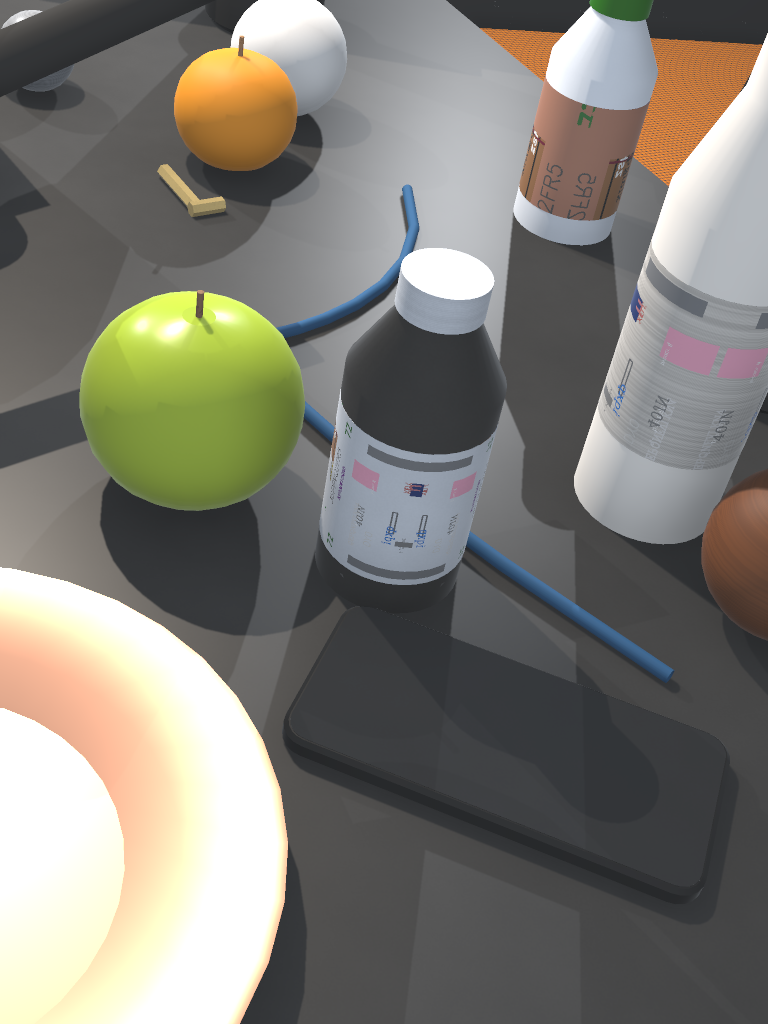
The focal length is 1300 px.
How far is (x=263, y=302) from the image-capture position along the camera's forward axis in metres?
0.61

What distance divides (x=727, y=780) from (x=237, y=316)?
0.774 feet

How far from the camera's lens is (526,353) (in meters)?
0.61

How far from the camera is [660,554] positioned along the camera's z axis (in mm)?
522

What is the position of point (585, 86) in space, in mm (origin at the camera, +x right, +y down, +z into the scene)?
(99, -210, 641)

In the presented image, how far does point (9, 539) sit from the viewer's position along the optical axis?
47.4cm

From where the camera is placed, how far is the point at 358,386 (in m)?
0.42

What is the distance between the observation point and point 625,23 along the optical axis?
2.071 ft

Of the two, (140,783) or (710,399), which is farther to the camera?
(710,399)

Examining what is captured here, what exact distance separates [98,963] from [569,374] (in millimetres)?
354

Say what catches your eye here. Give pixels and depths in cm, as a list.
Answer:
- hex key (189, 196): 66.1 cm
- bottle (412, 438): 42.1 cm

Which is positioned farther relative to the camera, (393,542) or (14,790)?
(393,542)

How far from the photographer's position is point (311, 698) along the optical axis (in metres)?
0.43

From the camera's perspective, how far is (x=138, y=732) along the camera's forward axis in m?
0.41

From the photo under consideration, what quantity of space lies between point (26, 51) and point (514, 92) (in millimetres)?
414

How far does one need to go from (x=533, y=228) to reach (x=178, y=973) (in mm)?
466

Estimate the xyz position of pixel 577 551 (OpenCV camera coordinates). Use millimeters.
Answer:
(77, 16, 516)
